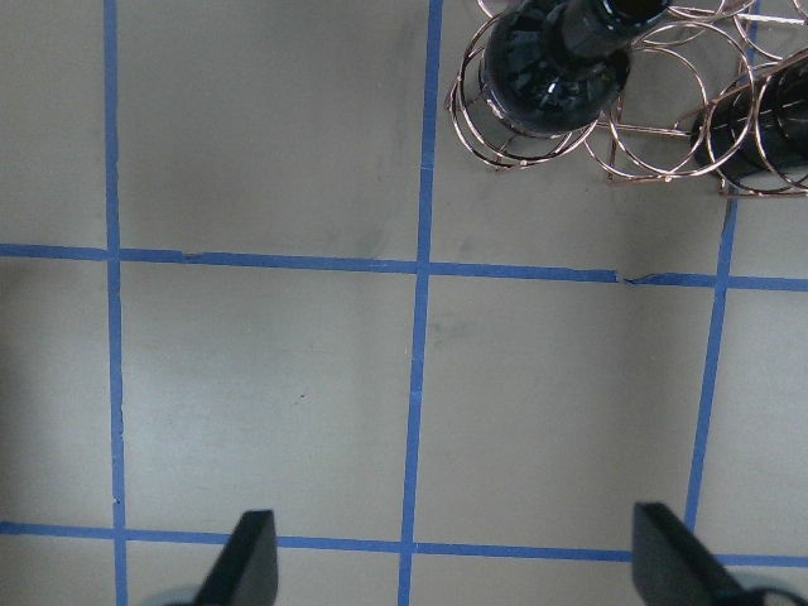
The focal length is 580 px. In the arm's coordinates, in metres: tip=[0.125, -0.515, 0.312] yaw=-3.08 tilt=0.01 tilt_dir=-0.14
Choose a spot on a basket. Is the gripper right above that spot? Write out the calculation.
Basket: at (658, 120)
Spot straight below the gripper: (426, 340)
Error right in the image ≈ 0.178 m
Error up in the image ≈ 0.169 m
Image right, in the arm's axes = (cos(yaw), sin(yaw)) = (cos(-3.08), sin(-3.08)) = (-0.998, -0.062)
Image up, in the arm's axes = (-sin(yaw), cos(yaw)) = (0.062, -0.998)
Move = error right · image right + error up · image up = 0.178 · (-0.998, -0.062) + 0.169 · (0.062, -0.998) = (-0.167, -0.180) m
New position = tip + move = (0.125, -0.515) + (-0.167, -0.180) = (-0.042, -0.695) m
Distance to move = √((-0.167)² + (-0.180)²) = 0.246 m
Lined up (within 0.02 m)? 0.246 ≥ 0.02, so no
